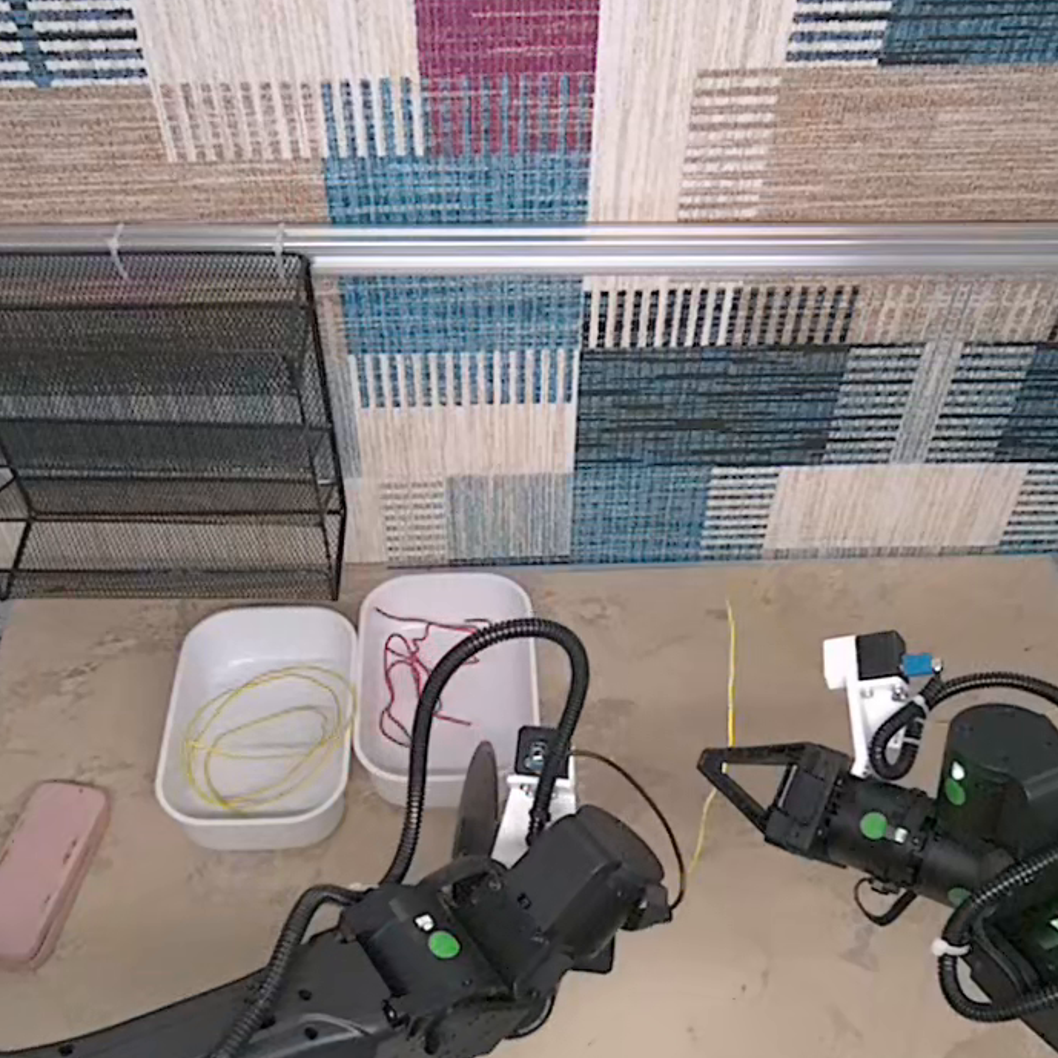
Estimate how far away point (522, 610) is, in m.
1.113
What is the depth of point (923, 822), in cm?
68.1
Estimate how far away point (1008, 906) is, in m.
0.625
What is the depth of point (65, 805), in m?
1.026
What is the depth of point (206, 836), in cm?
101.5
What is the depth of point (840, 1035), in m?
0.911
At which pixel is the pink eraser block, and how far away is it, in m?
(22, 905), 0.955 m
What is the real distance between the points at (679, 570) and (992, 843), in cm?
69.3
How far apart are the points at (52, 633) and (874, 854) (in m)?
0.859
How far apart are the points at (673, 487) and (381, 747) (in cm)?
41.6
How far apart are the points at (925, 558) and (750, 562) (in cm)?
19.3
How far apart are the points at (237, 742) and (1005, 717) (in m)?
0.699
